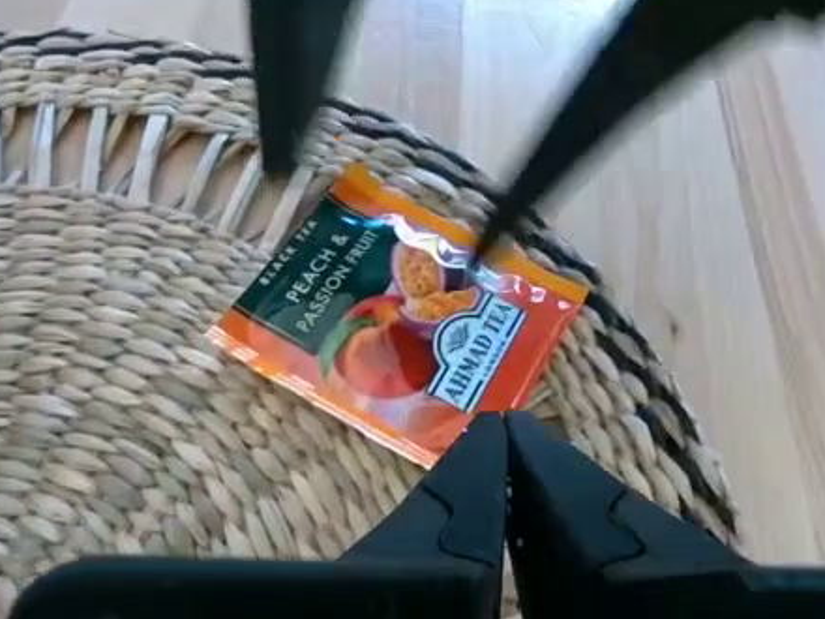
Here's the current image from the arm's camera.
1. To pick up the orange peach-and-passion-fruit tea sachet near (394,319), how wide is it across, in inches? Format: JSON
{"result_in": 3.1}
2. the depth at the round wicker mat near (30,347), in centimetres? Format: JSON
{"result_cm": 15.6}
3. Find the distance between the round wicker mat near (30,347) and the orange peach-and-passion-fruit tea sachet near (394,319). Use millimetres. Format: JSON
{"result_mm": 95}
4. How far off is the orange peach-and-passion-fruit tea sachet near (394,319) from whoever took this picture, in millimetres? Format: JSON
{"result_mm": 163}
